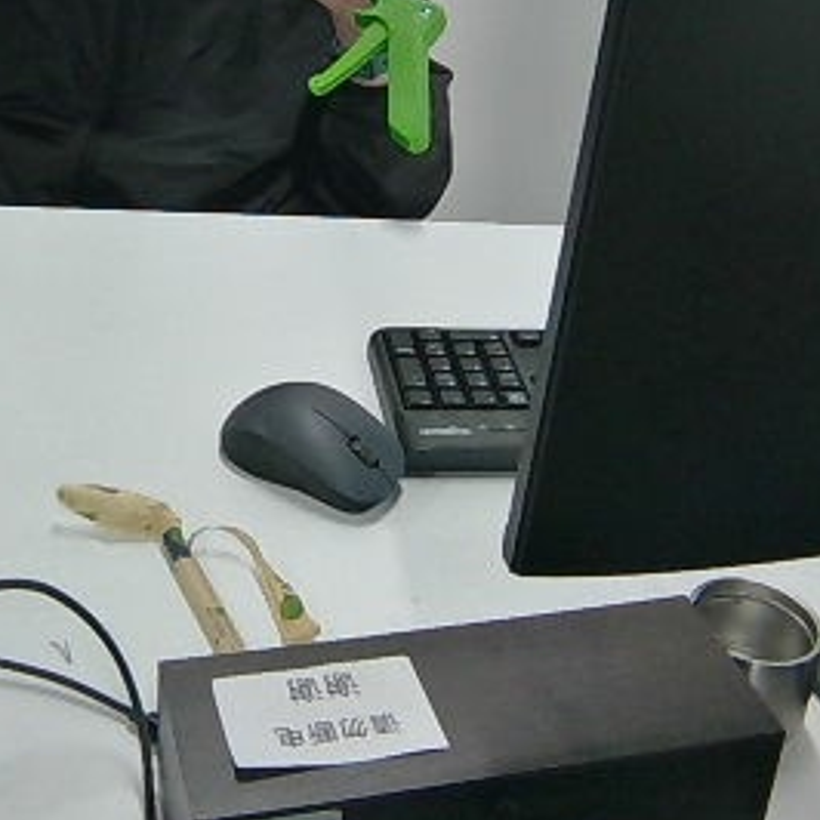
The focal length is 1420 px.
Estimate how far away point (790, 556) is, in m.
0.53
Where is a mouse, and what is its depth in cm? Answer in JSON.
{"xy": [300, 436], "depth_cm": 77.1}
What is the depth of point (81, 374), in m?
0.87
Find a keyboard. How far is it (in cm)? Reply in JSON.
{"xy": [457, 389], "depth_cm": 83.8}
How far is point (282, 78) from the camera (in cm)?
133.2
